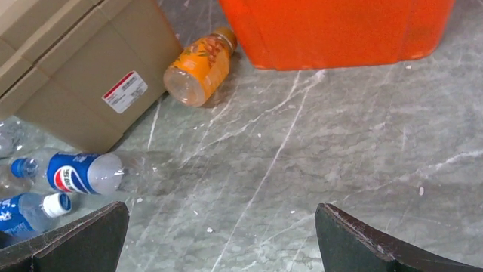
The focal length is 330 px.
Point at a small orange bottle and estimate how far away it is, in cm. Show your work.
Position in the image: (195, 74)
Edges: (185, 48), (222, 81)
Apparent size = sqrt((222 - 185)**2 + (81 - 48)**2) = 50 px
Physical size ~ 6.3 cm
Distance from the camera = focal length * physical size / apparent size = 330 * 6.3 / 50 = 41.6 cm
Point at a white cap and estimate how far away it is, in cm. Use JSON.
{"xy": [57, 204], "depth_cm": 43.6}
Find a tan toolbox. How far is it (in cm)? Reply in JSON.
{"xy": [53, 57], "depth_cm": 33.2}
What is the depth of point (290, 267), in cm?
33.5
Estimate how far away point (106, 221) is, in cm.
12.6
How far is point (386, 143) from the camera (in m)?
0.354
